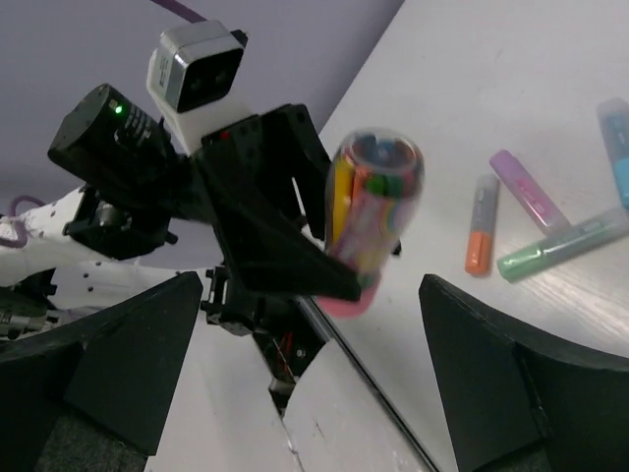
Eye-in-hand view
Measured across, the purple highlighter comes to 0.024 m.
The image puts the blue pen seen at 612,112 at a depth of 0.371 m.
